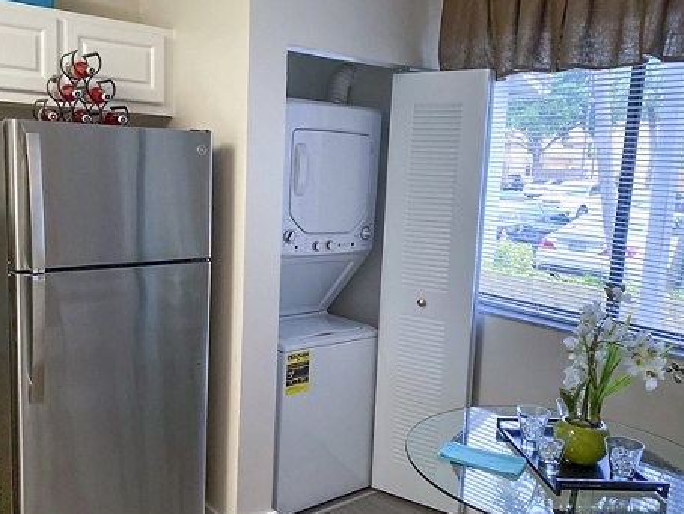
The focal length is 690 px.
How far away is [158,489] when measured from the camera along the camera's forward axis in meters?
2.53

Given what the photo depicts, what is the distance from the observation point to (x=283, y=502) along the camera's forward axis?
3006 mm

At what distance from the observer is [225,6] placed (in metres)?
2.57

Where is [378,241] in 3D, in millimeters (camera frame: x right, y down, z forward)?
(181, -74, 3457)

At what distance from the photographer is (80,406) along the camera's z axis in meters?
2.28

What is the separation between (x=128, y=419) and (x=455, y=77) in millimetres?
1908

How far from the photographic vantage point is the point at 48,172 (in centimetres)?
211

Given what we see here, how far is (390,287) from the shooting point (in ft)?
10.6

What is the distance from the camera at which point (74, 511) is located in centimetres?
231

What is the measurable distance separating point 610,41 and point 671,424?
1.39 meters

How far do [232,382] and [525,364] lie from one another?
48.3 inches

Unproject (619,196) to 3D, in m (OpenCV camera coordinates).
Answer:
(1.05, -0.23, 2.69)

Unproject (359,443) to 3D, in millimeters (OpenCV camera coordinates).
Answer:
(81, 891, 3296)

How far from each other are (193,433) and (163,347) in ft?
1.24

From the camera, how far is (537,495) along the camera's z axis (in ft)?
6.16

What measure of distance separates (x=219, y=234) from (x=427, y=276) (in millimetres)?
979

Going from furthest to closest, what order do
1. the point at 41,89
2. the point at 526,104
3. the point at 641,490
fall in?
the point at 526,104
the point at 41,89
the point at 641,490

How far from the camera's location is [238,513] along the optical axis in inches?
108

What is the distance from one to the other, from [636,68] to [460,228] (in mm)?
895

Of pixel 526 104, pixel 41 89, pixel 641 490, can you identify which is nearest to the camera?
pixel 641 490

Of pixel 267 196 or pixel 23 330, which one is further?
pixel 267 196

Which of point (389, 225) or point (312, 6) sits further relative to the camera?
point (389, 225)

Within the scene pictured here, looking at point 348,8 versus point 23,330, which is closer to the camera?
point 23,330
